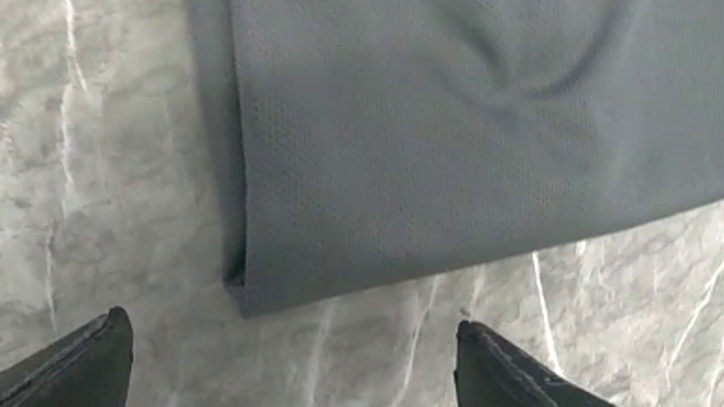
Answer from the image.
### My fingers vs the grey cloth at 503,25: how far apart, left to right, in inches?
2.1in right

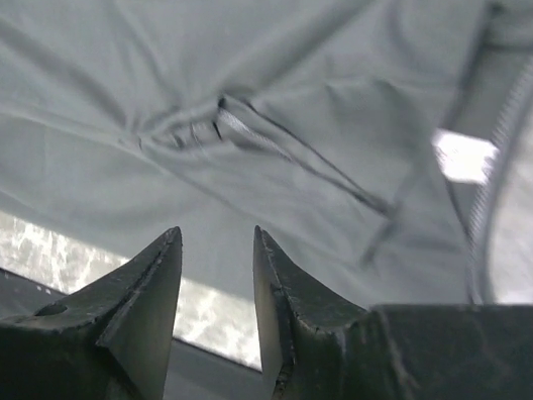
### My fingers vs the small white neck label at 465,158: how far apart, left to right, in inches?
5.1in right

